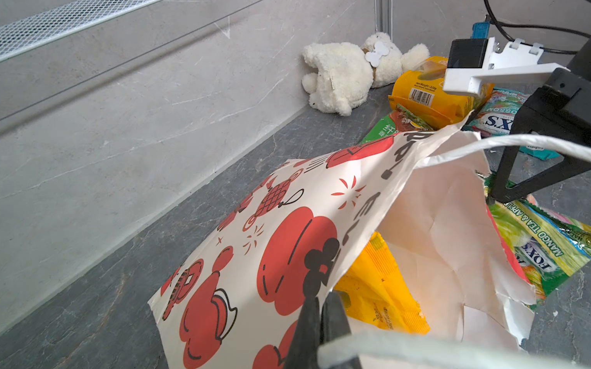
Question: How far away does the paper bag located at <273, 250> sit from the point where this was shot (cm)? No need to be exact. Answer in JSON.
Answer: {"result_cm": 14}

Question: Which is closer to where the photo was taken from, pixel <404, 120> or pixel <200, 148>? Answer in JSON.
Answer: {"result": "pixel <404, 120>"}

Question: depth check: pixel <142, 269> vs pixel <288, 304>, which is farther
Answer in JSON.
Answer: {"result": "pixel <142, 269>"}

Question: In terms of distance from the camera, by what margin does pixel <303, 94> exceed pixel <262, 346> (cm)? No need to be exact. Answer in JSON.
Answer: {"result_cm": 51}

